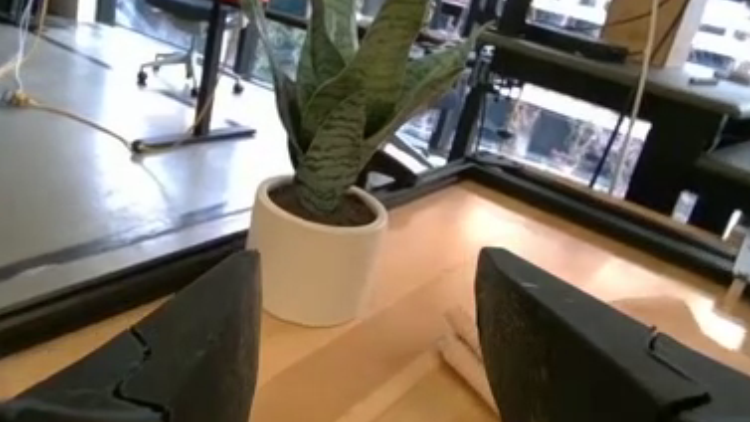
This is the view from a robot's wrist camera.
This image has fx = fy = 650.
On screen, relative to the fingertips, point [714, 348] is lower.
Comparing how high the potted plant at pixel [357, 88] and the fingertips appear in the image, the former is higher.
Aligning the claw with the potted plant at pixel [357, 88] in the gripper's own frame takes 0.8 in to the right and 1.4 in down.
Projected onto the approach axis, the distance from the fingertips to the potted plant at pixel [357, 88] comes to 12.0 in.
